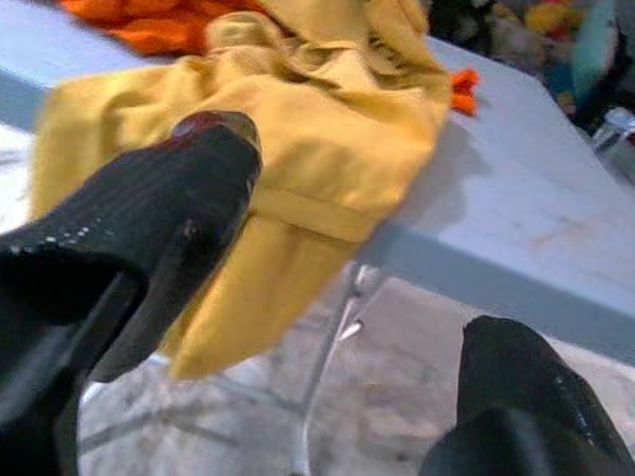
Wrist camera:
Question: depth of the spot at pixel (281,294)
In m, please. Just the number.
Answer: 0.302

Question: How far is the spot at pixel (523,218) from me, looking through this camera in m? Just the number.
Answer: 0.388

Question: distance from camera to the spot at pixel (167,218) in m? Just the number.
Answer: 0.062

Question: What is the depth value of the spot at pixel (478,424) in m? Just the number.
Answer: 0.066

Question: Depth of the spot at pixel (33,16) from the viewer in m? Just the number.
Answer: 0.371

